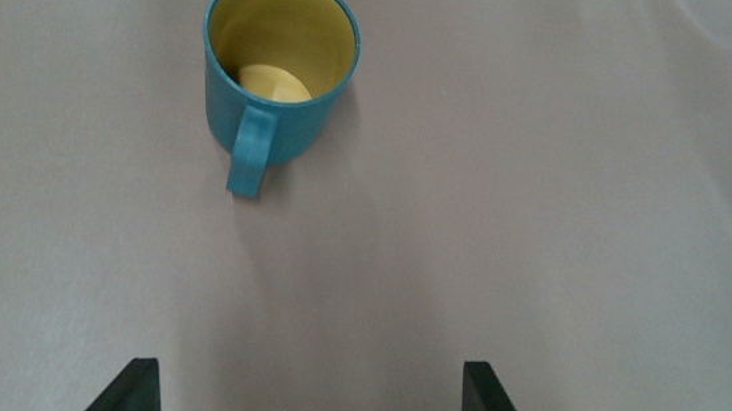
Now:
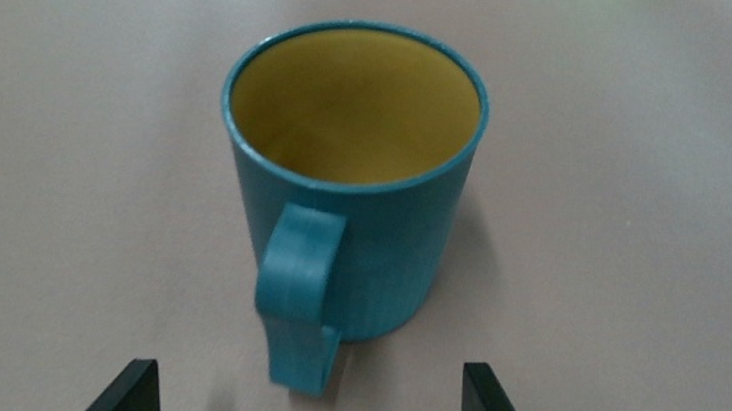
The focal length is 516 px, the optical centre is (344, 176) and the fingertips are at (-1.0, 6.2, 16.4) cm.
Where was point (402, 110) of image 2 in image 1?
[305, 26]
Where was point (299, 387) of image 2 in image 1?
[242, 192]
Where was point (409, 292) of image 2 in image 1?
[304, 140]
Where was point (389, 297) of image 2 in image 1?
[293, 144]
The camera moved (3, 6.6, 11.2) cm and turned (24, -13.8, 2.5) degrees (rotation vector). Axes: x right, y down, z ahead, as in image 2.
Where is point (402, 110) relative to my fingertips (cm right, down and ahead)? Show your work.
In image 1: (305, 26)
Lens distortion: small
Corrected for the turn = (305, 26) rotated by (-24, 13.8, -2.5) degrees = (430, 246)
Disparity in y = 246 - 110 = 136 px
Pixels from centre = 246 - 176 = 70 px
Depth = (focal length * move down - pixels from centre * move ahead) / disparity = (516 * 6.6 - 70 * 11.2) / 136 = (3405.6 - 784) / 136 = 2621.6 / 136 = 19.3 cm
Right of the camera = (x - centre x) * depth / focal length = (402 - 344) * 19.3 / 516 = 2.2 cm
Down from the camera = (y - centre y) * depth / focal length = (110 - 176) * 19.3 / 516 = -2.5 cm
Offset = (right, down, depth) - fingertips = (2.2, -2.5, 19.3) - (-1.0, 6.2, 16.4) = (3.2, -8.7, 2.9) cm
Is that point where the fingertips would close? no
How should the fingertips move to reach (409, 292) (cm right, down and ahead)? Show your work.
In image 1: (304, 140)
Lens distortion: small
Corrected for the turn = (304, 140) rotated by (-24, 13.8, -2.5) degrees = (436, 365)
Disparity in y = 365 - 292 = 73 px
Pixels from centre = 365 - 176 = 189 px
Depth = (focal length * move down - pixels from centre * move ahead) / disparity = (516 * 6.6 - 189 * 11.2) / 73 = (3405.6 - 2116.8) / 73 = 1288.8 / 73 = 17.7 cm
Right of the camera = (x - centre x) * depth / focal length = (409 - 344) * 17.7 / 516 = 2.2 cm
Down from the camera = (y - centre y) * depth / focal length = (292 - 176) * 17.7 / 516 = 4.0 cm
Offset = (right, down, depth) - fingertips = (2.2, 4.0, 17.7) - (-1.0, 6.2, 16.4) = (3.2, -2.2, 1.3) cm
Is that point where the fingertips would close? no
